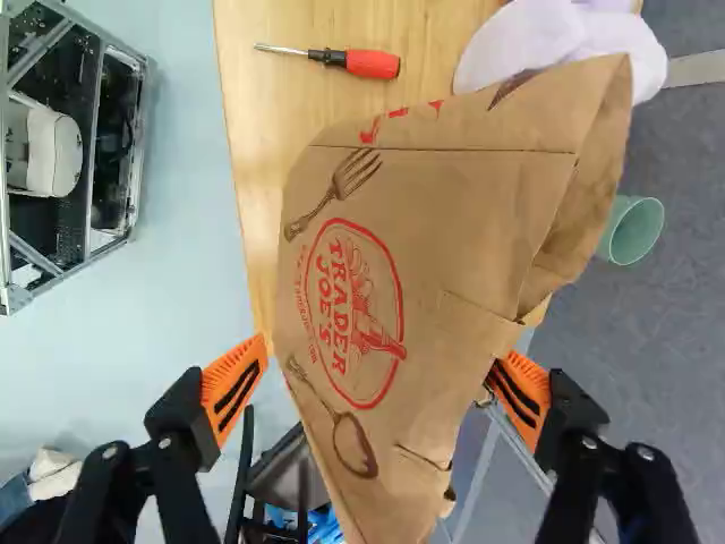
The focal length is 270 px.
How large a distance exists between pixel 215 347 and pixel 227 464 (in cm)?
80.5

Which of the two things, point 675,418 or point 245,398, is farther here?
point 675,418

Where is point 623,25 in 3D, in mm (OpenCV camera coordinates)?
(232, -239, 233)

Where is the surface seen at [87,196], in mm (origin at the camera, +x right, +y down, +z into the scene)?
(-680, -208, 621)

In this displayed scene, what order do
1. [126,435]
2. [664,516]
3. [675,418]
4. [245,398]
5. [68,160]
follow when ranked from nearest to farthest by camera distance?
[664,516] < [245,398] < [675,418] < [68,160] < [126,435]

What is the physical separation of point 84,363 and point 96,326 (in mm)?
196

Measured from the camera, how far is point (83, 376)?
43.58 inches

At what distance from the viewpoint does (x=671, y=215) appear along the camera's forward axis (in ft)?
1.336

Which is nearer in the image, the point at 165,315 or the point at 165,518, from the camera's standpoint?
the point at 165,518

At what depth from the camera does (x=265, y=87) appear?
32.3 cm

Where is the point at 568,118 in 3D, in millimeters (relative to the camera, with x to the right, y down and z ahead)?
(77, -65, 104)

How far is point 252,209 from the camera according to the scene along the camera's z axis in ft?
1.234

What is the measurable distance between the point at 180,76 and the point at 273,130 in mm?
791

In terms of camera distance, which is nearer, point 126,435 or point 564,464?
point 564,464

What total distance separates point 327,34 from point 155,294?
45.00 inches

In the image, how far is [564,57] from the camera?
9.78 inches

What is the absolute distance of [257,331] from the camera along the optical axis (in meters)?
0.451

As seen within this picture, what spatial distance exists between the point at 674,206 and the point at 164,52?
1286 millimetres

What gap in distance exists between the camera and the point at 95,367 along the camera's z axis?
1.108 m

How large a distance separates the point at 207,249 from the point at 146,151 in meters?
0.365

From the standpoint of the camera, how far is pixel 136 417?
4.119 ft

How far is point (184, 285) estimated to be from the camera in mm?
1069

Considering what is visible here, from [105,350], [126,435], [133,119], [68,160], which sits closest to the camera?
[68,160]
